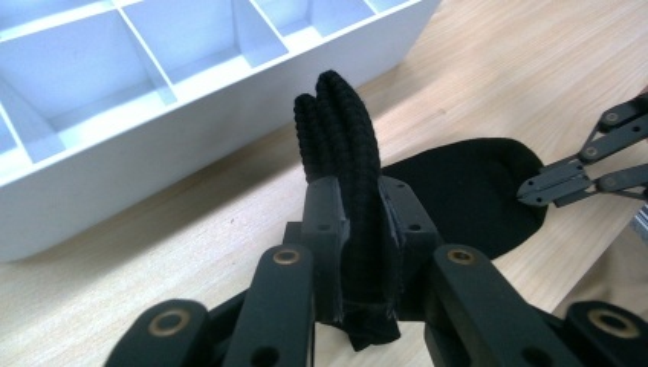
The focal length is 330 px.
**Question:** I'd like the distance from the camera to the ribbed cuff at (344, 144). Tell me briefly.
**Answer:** 11.0 cm, roughly.

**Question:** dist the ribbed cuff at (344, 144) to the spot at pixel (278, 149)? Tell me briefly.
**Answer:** Approximately 11.1 cm.

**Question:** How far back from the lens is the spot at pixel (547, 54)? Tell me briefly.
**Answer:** 30.3 cm.

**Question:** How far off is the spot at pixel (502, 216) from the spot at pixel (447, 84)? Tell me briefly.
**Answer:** Somewhere around 11.0 cm.

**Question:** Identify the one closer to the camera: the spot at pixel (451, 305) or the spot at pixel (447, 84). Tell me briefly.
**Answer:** The spot at pixel (451, 305), by the look of it.

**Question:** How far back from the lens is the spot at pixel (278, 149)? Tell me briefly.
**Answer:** Its depth is about 21.4 cm.

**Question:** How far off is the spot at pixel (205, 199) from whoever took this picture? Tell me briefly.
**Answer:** About 19.3 cm from the camera.

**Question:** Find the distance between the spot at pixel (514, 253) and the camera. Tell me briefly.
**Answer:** It's about 22.6 cm away.

